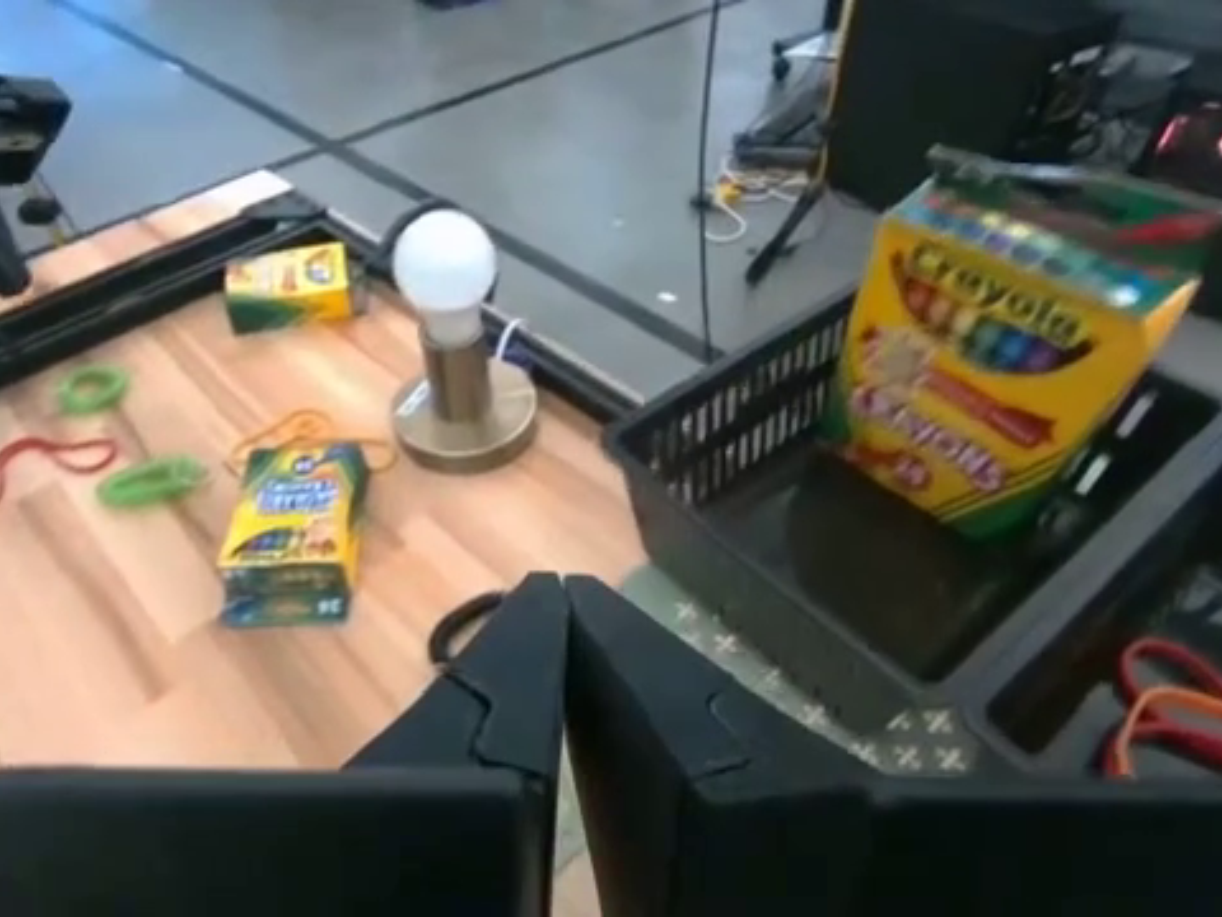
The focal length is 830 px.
Question: Where should a text box go to avoid covering the yellow-and-green crayon box @ (1037, 263), left or right?
Answer: left

Question: To centre the yellow-and-green crayon box @ (1037, 263) in a zoomed-in view, which direction should the view window pan, left or right?
Answer: right

